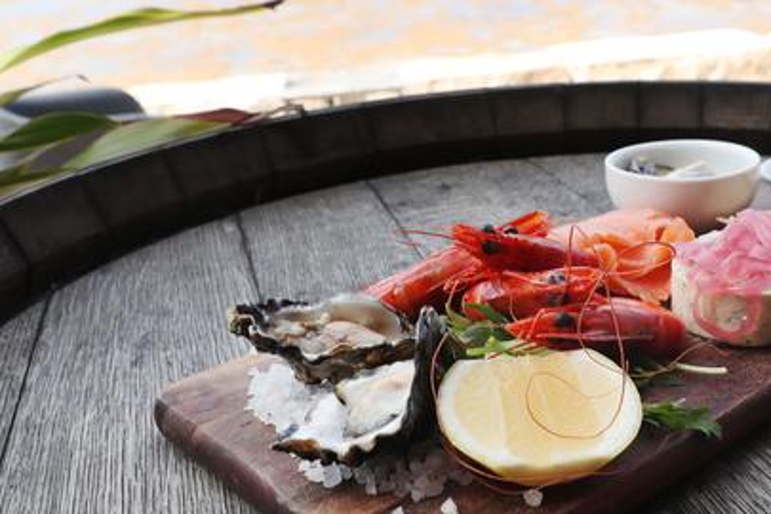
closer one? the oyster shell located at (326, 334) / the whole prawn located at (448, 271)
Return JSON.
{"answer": "oyster shell"}
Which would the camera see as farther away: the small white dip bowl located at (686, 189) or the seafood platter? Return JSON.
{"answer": "small white dip bowl"}
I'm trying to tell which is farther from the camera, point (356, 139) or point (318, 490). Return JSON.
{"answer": "point (356, 139)"}
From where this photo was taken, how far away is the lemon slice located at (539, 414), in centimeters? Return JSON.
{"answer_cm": 35.3}
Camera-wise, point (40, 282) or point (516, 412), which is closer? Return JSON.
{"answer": "point (516, 412)"}
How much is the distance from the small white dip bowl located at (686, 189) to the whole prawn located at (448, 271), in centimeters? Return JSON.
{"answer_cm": 12.7}
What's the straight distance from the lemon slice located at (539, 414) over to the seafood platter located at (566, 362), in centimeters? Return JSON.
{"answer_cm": 2.5}
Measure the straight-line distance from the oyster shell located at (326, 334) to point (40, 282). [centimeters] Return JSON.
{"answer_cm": 21.2}
